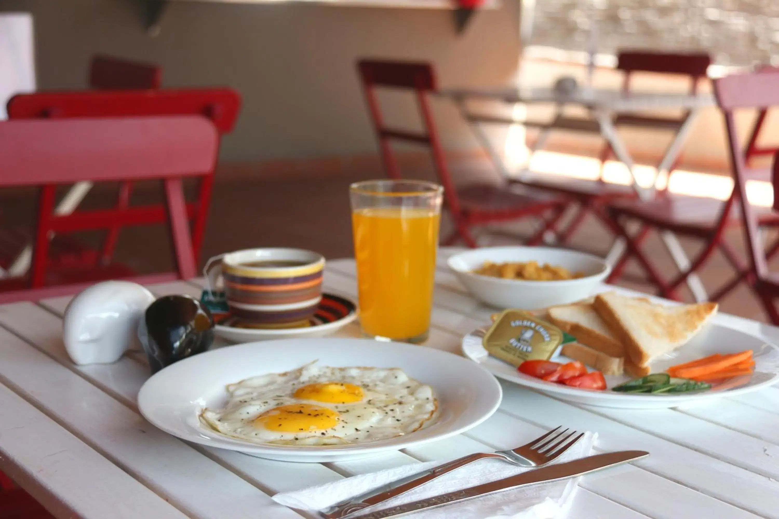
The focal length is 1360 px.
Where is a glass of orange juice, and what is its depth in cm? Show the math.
Position in the image: (396, 255)
Edge pixels: (396, 181), (396, 339)
Span in the image = 339 - 181 = 158 px
Physical span ≈ 13.7 cm
Distance from the camera = focal length × physical span / span in the image = 1360 × 13.7 / 158 = 117.9 cm
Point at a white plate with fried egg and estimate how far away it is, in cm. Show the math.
Position in the image: (319, 397)
Edge pixels: (138, 400), (499, 394)
Span in the image = √((499 - 138)² + (400 - 394)²) = 361 px
Physical span ≈ 26.2 cm
Distance from the camera = focal length × physical span / span in the image = 1360 × 26.2 / 361 = 98.7 cm
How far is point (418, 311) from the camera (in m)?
1.174
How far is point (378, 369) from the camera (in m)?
1.042
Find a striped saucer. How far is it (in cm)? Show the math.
Position in the image: (311, 327)
Edge pixels: (217, 334), (356, 313)
Span in the image = √((356 - 217)² + (334 - 313)²) = 141 px
Physical span ≈ 12.2 cm
Distance from the camera = focal length × physical span / span in the image = 1360 × 12.2 / 141 = 117.7 cm
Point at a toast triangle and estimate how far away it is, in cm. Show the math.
Position in the image: (650, 324)
Edge pixels: (600, 316), (702, 326)
Span in the image = √((702 - 600)² + (326 - 316)²) = 102 px
Physical span ≈ 8.3 cm
Distance from the camera = focal length × physical span / span in the image = 1360 × 8.3 / 102 = 110.7 cm
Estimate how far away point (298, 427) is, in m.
0.924
